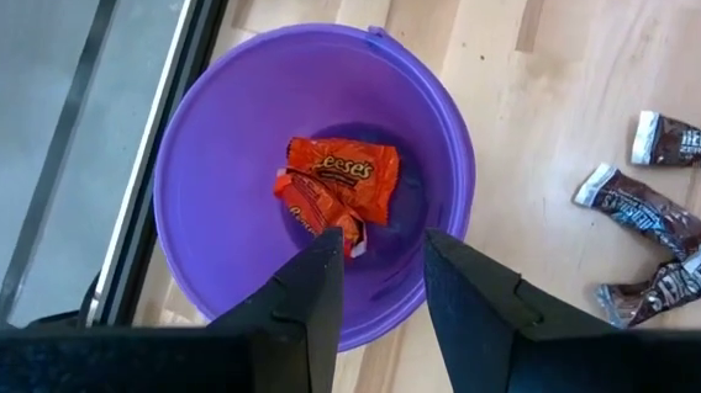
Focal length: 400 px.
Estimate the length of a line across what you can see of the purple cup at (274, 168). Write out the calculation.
Real size ≈ 14.6 cm
Endpoints: (162, 142), (469, 215)
Size in the image = √((469 - 162)² + (215 - 142)²) = 316 px
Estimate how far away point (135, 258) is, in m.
0.31
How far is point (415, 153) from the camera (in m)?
0.27
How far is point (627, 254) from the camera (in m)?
0.24
